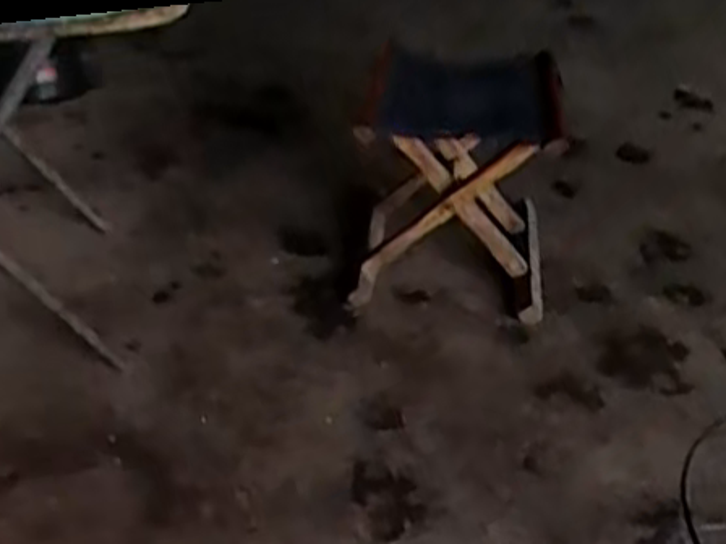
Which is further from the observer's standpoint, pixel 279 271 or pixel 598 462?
pixel 279 271

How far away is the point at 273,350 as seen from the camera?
1160mm

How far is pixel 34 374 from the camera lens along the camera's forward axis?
1131mm

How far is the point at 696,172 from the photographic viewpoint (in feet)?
5.43

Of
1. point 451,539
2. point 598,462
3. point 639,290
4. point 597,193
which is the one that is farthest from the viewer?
point 597,193

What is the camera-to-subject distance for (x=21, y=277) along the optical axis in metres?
1.03

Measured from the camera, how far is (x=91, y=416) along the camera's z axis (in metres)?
1.05

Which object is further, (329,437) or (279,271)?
(279,271)

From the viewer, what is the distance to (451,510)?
0.96 meters

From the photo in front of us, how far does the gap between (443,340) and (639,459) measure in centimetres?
30.3

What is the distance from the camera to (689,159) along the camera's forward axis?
5.510 feet

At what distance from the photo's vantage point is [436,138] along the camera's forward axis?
1.30m

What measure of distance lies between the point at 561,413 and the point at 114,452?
1.718 feet

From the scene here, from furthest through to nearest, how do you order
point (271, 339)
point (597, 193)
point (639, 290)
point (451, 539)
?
1. point (597, 193)
2. point (639, 290)
3. point (271, 339)
4. point (451, 539)

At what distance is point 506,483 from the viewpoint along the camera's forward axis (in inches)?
39.78

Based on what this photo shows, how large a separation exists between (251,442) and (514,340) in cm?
38.5

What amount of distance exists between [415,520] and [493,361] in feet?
0.96

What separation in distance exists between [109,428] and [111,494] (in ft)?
0.29

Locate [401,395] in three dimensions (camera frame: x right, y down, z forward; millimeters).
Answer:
(47, 153, 1144)

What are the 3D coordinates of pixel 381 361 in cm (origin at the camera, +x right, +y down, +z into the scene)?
(2.4, 11.6, 119.4)

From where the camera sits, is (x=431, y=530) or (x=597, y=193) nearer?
(x=431, y=530)

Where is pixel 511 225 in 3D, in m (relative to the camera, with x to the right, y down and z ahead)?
(0.224, -0.070, 1.405)

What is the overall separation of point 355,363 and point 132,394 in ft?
0.93
